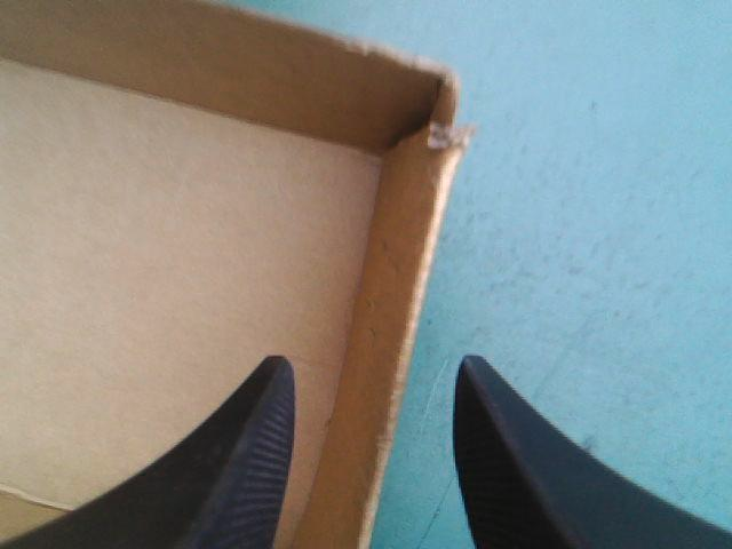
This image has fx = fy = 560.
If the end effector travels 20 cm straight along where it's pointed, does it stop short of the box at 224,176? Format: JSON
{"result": false}
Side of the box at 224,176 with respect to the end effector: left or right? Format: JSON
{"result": "left"}
